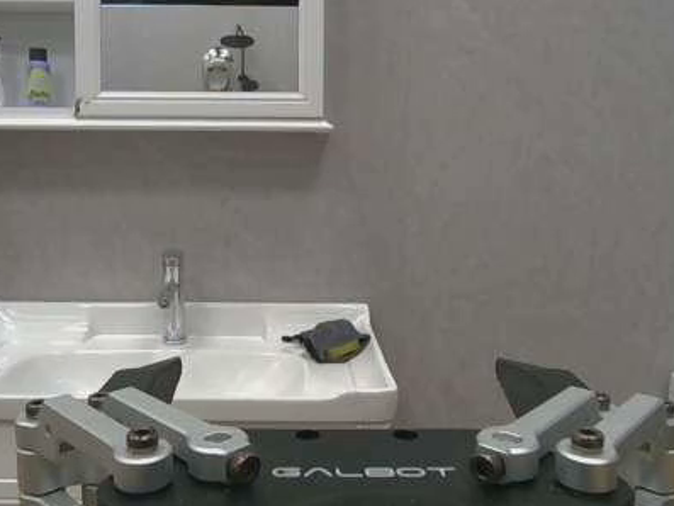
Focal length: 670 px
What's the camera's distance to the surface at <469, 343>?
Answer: 146.8 centimeters
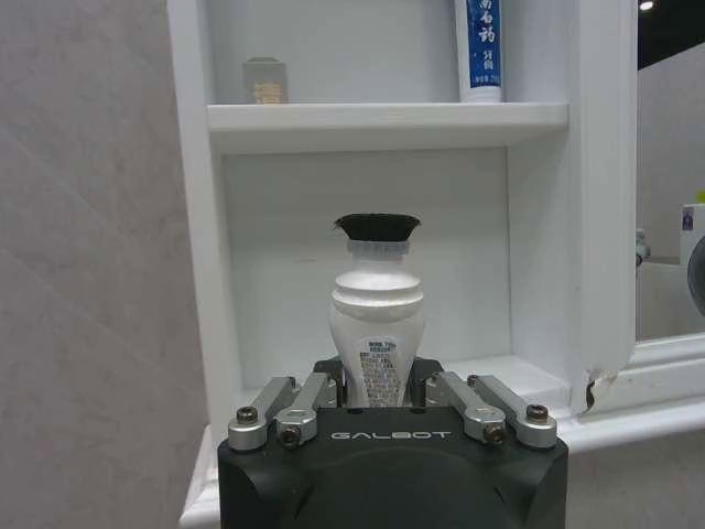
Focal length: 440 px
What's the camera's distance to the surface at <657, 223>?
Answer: 38.5 centimeters
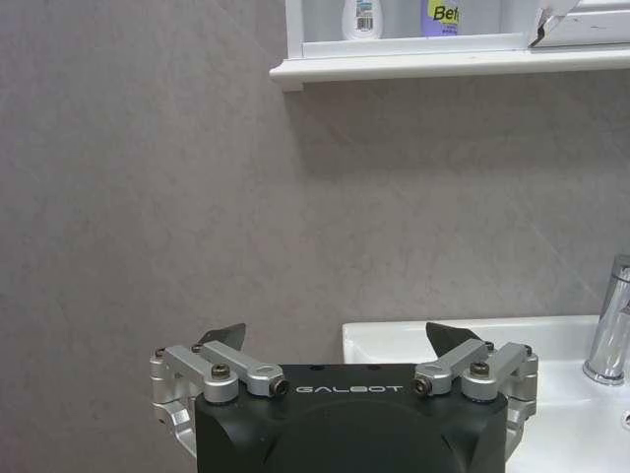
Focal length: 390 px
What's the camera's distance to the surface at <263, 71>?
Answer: 53.0 centimeters
